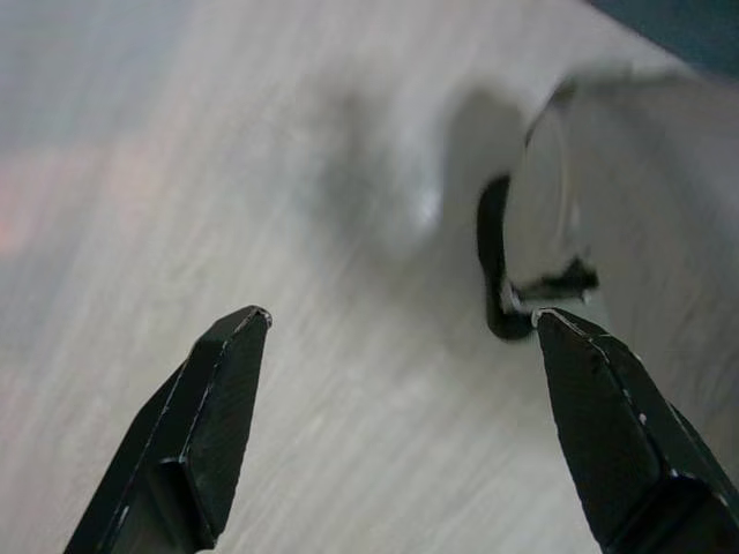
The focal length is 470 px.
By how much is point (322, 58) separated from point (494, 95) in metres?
0.20

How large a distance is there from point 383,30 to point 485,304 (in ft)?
1.08

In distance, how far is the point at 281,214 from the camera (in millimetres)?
561

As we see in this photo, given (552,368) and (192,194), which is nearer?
(552,368)

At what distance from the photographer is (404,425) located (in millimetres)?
566

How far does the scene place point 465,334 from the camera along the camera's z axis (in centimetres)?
54.3

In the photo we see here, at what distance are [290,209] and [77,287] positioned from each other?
30.8 centimetres

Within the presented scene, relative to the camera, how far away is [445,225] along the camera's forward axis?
0.54 metres

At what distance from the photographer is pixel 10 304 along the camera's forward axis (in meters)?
0.63

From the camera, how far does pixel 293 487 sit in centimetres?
59.4

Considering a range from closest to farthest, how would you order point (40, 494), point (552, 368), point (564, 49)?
point (552, 368), point (564, 49), point (40, 494)

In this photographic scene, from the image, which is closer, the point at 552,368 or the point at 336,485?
the point at 552,368

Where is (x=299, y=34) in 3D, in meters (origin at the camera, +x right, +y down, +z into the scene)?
(-0.084, -0.279, 0.540)

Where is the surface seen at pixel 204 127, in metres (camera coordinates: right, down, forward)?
(-0.203, -0.179, 0.567)

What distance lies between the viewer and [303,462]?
1.930ft

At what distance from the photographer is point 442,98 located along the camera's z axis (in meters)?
0.52

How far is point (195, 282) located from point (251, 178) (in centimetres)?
14.8

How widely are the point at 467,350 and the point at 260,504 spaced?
33.5 cm

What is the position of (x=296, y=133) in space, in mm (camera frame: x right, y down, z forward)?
(-89, -166, 549)

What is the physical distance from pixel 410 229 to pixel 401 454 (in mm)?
274

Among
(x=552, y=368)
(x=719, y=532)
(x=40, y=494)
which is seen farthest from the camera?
(x=40, y=494)

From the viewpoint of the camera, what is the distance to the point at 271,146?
55.5cm

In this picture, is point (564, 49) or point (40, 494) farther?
point (40, 494)
